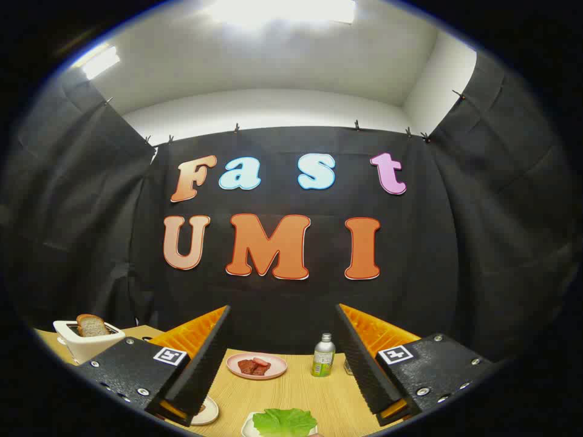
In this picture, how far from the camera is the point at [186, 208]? approx. 101.4 centimetres
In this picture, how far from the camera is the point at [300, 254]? approx. 81.6 centimetres
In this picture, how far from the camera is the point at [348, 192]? approx. 92.9 centimetres
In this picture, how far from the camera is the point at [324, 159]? approx. 105.7 centimetres
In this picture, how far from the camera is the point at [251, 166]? approx. 109.0 centimetres
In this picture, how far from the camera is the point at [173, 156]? approx. 123.7 centimetres
